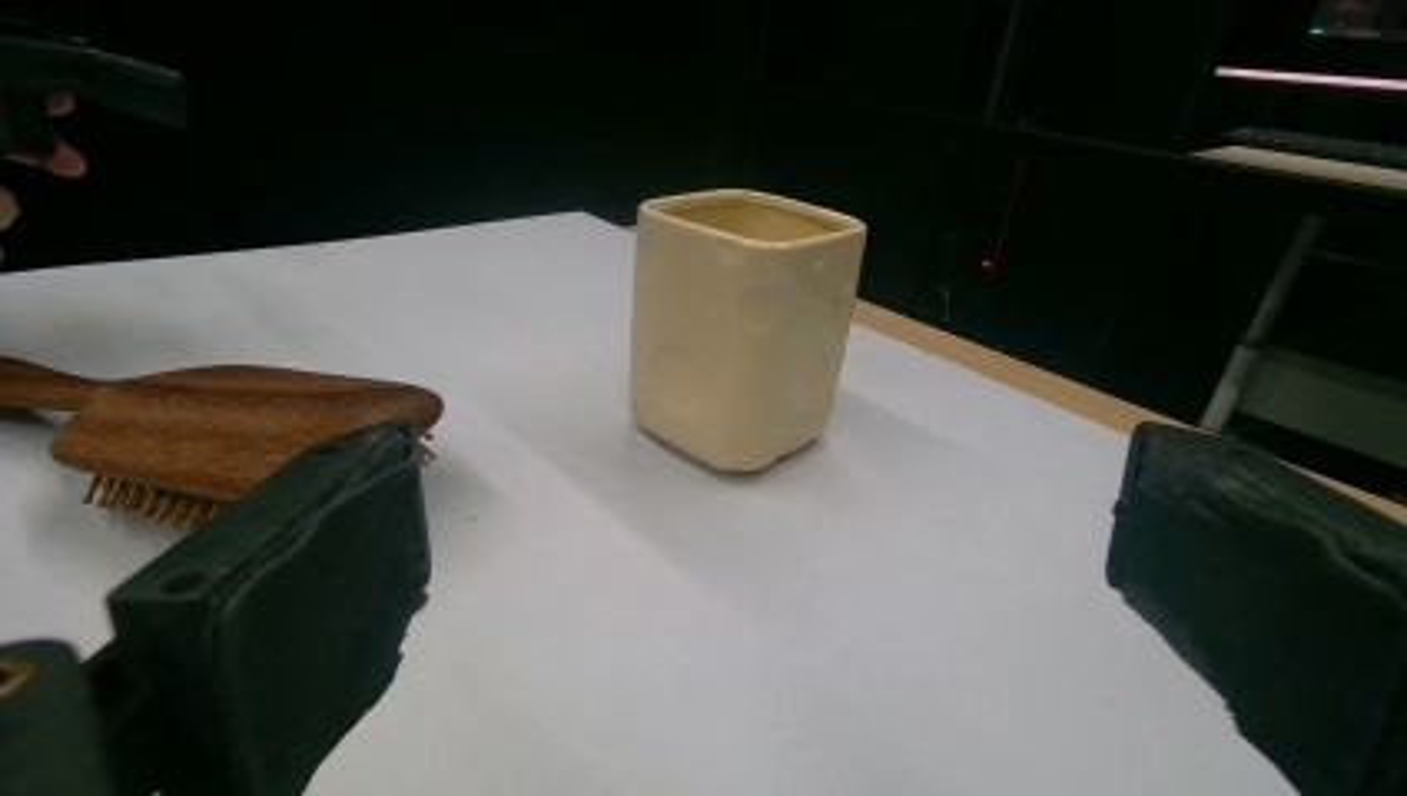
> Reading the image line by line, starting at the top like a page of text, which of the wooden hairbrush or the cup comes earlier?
the cup
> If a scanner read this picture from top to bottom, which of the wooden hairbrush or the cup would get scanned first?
the cup
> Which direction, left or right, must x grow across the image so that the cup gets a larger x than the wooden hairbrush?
right
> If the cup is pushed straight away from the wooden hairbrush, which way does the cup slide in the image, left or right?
right
